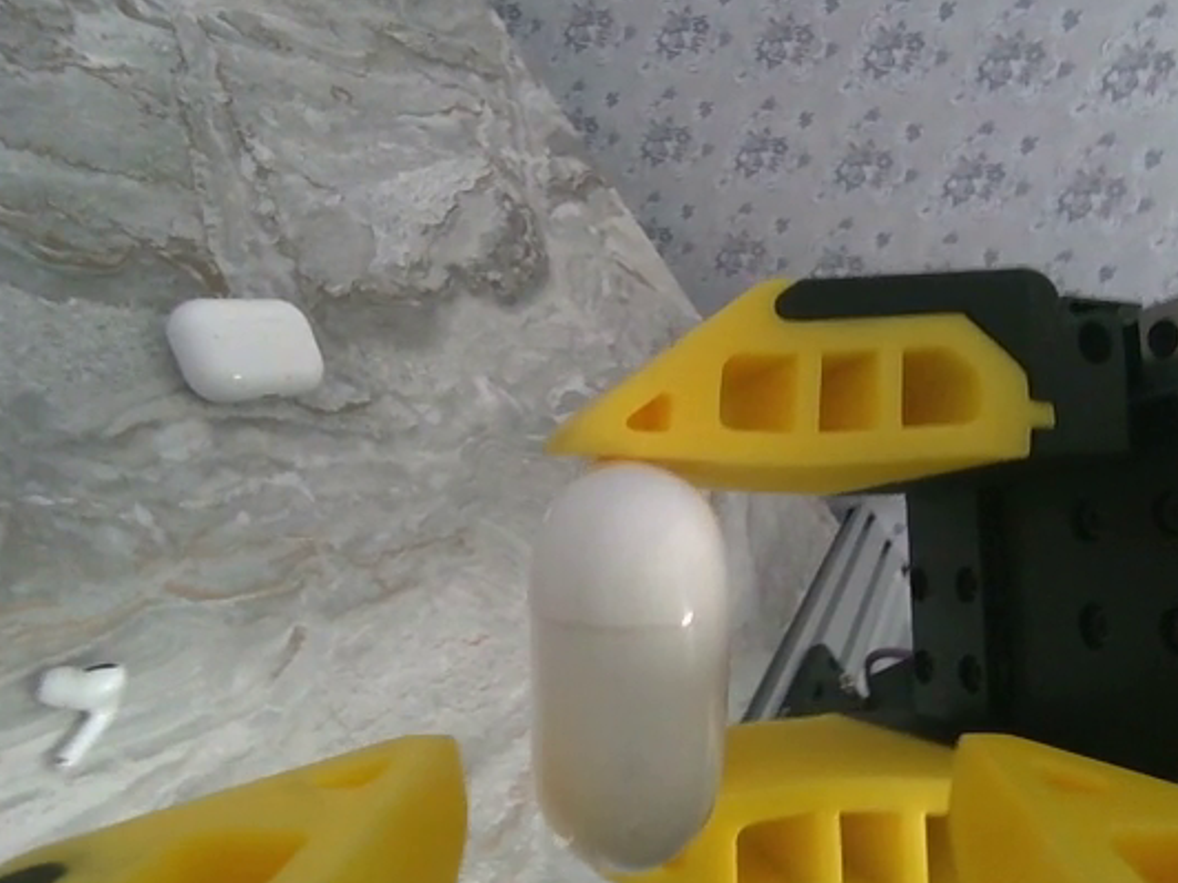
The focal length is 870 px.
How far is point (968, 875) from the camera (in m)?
0.083
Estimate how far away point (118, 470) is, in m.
0.312
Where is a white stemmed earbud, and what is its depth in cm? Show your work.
Position in the image: (78, 704)
Opposite edges: (79, 668), (84, 754)
Span in pixels = sqrt((84 - 79)^2 + (754 - 668)^2) = 86 px
True span ≈ 2.6 cm
Depth = focal length * true span / span in pixels = 870 * 2.6 / 86 = 26.3 cm
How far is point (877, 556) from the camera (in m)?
0.783
